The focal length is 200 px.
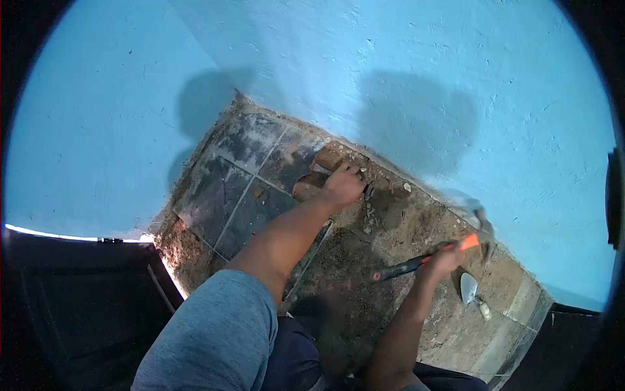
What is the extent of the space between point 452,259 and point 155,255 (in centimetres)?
102.1

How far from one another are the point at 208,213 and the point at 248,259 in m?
0.50

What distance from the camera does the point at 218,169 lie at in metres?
0.69

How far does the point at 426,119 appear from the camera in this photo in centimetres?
30.8

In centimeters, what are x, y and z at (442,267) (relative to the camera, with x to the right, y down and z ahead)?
(27.2, 14.7, 34.2)

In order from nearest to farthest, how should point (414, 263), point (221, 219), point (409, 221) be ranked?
point (414, 263), point (409, 221), point (221, 219)

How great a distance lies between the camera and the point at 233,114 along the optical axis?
0.72m

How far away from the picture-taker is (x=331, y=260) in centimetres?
60.1

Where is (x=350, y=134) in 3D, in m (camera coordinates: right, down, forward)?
(0.106, -0.181, 0.553)

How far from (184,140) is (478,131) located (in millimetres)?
826

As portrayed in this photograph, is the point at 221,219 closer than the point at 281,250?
No

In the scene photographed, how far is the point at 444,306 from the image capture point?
52.0 cm

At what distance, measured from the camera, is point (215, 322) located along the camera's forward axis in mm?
157

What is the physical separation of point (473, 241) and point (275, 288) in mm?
440

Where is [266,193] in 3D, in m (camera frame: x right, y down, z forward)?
(-0.154, -0.013, 0.642)

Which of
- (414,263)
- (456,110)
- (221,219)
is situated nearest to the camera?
(456,110)

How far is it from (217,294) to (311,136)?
57.7cm

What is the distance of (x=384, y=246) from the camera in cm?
58.2

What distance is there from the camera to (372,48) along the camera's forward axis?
23.3cm

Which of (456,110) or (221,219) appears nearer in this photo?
(456,110)

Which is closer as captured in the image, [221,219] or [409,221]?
[409,221]

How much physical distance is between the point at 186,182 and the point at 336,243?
618 mm

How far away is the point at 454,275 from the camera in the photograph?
0.55 meters
